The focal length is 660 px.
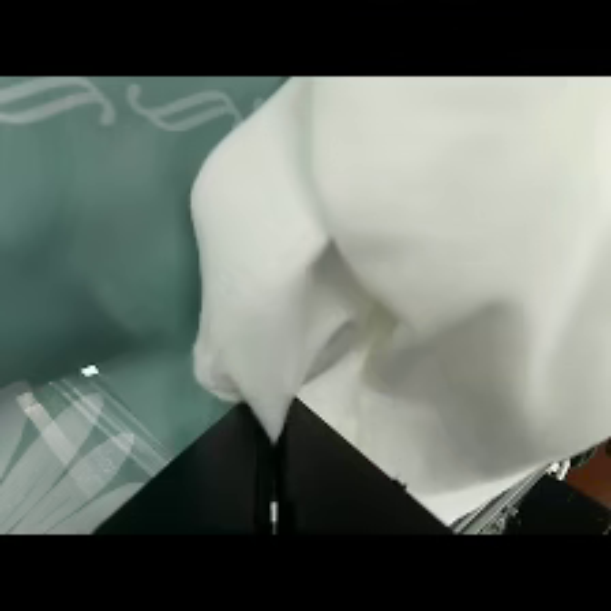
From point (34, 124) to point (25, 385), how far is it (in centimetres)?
5.7

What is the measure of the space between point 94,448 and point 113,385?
0.061ft

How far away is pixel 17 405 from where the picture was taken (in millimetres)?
143

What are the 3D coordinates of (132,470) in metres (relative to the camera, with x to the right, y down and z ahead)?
(-0.042, 0.042, 0.180)

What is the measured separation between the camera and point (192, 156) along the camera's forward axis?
0.15 m

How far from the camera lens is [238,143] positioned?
0.15 meters

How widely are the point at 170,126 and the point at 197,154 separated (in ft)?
0.03

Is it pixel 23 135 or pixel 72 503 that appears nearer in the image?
pixel 23 135

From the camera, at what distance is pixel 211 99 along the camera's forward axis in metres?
0.14

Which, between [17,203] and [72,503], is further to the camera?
[72,503]

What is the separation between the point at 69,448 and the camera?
0.16m

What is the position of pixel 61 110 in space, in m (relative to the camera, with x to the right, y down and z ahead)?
(-0.041, -0.038, 0.120)

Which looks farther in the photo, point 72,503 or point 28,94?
point 72,503

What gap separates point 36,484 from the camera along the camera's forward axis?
15.7 centimetres

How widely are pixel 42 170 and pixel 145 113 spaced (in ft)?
0.08

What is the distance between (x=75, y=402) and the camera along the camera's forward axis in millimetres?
154

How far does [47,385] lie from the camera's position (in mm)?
146

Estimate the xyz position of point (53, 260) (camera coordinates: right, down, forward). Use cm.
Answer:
(-4.7, -1.1, 13.2)

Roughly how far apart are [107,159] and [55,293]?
0.03 meters

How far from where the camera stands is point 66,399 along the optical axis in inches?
6.00

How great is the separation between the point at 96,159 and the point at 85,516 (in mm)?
97
